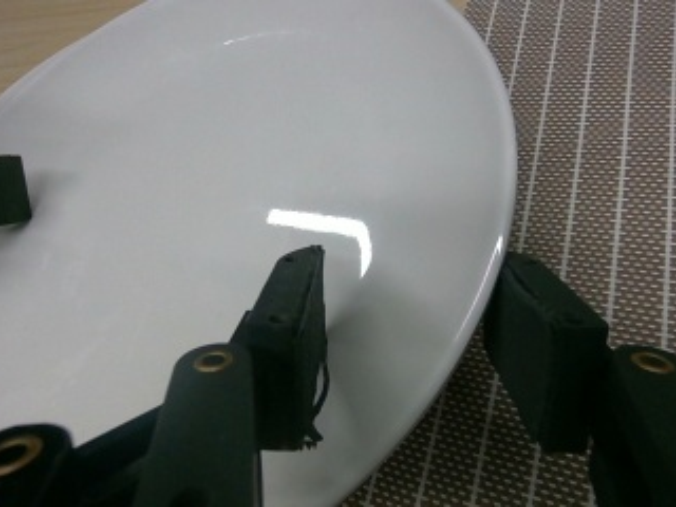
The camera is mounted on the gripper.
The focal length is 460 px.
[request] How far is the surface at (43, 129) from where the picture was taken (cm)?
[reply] 18.2 centimeters
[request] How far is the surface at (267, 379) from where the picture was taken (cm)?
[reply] 7.0 centimeters
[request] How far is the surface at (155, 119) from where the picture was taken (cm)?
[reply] 17.6 centimeters
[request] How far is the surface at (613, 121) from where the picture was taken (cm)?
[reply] 14.2 centimeters
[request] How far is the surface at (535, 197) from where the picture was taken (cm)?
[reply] 14.0 centimeters
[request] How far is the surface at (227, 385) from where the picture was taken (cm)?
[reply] 6.3 centimeters
